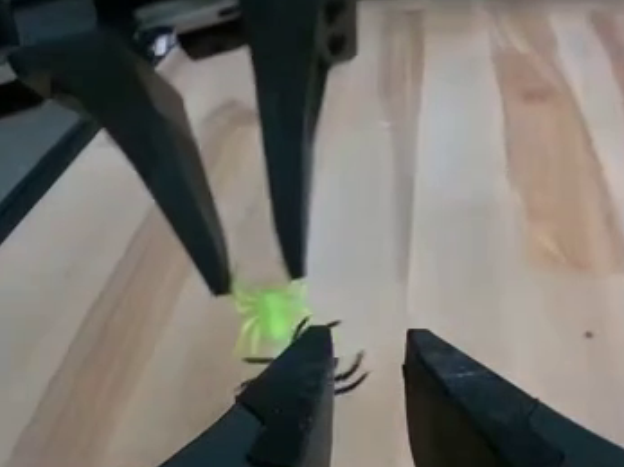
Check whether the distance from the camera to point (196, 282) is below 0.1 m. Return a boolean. False
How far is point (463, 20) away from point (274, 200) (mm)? roughly 347 mm
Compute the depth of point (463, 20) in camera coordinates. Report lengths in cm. Maybe 44.5 cm.
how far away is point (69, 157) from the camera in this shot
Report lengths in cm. Estimated at 33.0 cm.
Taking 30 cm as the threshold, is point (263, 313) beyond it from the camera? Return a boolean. False
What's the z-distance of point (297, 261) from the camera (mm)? About 161 mm from the camera.
